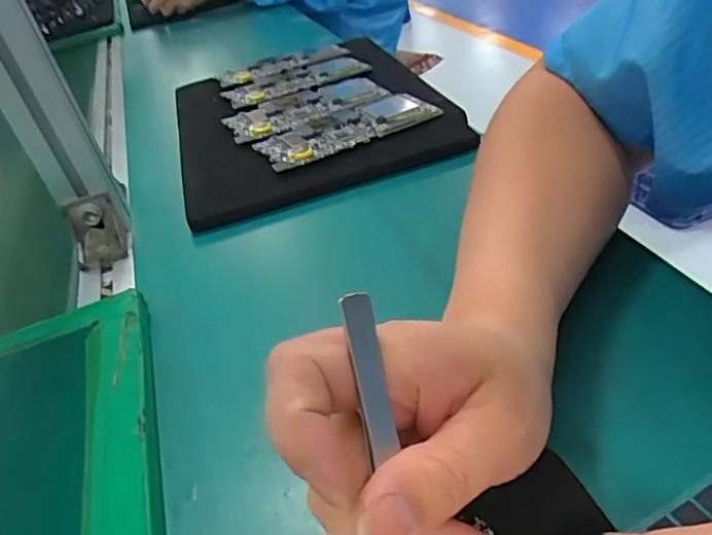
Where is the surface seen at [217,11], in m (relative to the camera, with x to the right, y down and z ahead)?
(-0.216, -0.400, 0.897)

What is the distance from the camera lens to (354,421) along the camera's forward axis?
6.85 inches

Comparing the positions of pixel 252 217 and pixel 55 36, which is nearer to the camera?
pixel 252 217

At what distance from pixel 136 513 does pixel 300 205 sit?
25.7 centimetres

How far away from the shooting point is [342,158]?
0.46m

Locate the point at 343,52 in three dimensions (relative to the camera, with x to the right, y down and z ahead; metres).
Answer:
(-0.015, -0.243, 0.651)

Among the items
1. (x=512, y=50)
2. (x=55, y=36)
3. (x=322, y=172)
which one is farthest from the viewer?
(x=512, y=50)

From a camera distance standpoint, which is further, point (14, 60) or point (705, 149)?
point (14, 60)

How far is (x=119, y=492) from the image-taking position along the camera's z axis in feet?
0.82

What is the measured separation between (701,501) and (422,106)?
1.207 feet

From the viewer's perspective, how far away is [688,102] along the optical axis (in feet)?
0.88

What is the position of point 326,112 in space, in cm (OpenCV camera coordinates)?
(-2.7, -14.3, 53.0)

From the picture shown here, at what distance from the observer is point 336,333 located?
0.551 ft

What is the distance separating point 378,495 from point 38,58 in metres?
0.37

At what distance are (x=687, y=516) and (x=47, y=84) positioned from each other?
430mm

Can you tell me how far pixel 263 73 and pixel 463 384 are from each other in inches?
20.84

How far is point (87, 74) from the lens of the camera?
96.5 cm

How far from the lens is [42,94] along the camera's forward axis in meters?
0.38

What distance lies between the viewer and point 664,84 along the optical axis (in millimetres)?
271

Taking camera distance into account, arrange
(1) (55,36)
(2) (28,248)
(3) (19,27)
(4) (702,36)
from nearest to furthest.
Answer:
(4) (702,36) → (3) (19,27) → (1) (55,36) → (2) (28,248)

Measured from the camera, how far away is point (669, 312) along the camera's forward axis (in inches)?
11.67

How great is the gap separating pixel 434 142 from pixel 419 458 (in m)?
0.34

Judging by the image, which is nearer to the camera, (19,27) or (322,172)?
(19,27)
